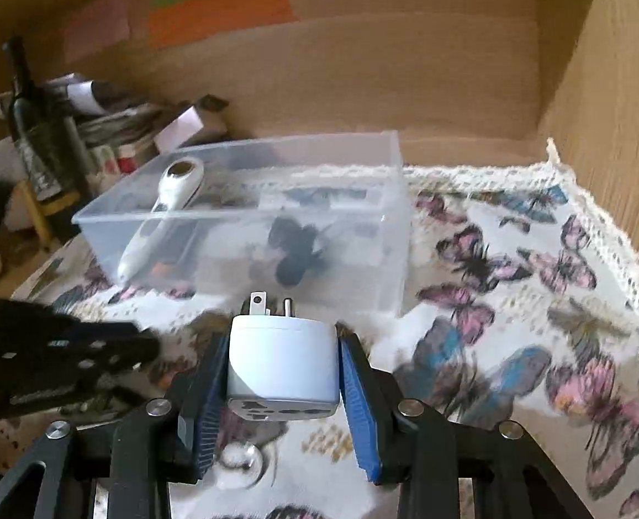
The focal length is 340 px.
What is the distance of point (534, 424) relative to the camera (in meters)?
0.127

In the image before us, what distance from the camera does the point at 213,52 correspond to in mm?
377

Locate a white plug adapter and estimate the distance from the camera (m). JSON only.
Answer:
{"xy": [283, 363], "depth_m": 0.099}

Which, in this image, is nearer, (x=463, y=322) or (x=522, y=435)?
(x=522, y=435)

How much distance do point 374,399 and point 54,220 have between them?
17.30 inches

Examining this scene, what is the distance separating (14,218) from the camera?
0.367m

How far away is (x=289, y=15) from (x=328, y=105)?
13.0 centimetres

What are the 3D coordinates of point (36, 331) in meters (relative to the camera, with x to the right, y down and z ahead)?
(-0.168, 0.044, 0.148)

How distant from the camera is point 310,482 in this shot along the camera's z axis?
5.27 inches

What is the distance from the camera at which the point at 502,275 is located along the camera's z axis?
0.236 metres

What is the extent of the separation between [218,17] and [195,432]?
0.460 meters

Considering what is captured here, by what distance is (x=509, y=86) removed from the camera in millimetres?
345

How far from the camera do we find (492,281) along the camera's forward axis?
23.3 cm

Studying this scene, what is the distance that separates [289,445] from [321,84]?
396 mm

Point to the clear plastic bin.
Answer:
[246, 220]

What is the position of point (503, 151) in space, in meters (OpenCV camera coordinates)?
(0.253, -0.145, 0.399)

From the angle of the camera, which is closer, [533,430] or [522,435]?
[522,435]

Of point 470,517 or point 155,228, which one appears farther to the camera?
point 155,228

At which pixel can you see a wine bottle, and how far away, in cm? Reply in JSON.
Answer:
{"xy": [37, 138], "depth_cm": 27.7}

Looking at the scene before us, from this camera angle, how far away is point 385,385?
0.295ft
